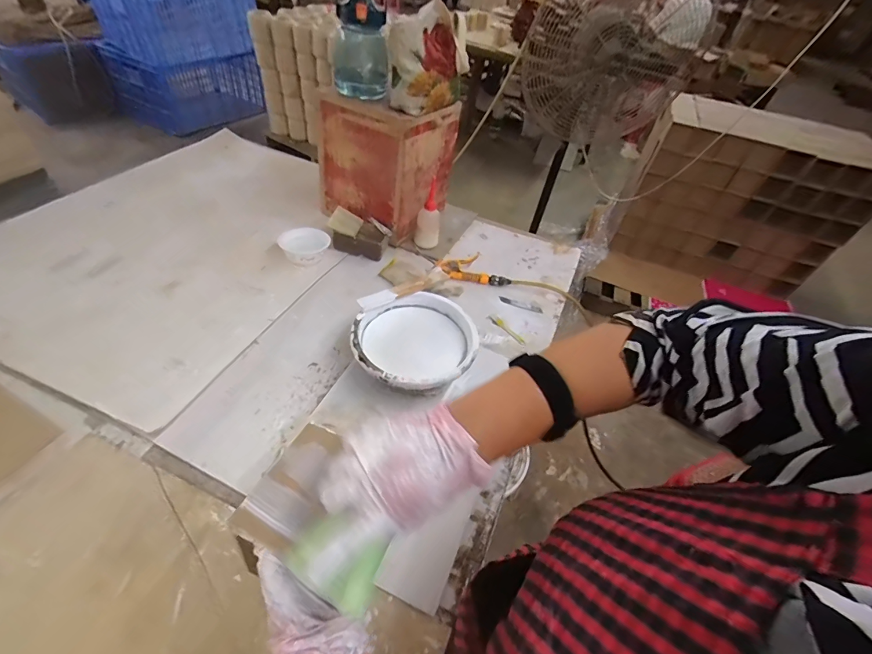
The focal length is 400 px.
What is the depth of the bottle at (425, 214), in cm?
101.1
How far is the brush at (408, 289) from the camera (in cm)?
78.2
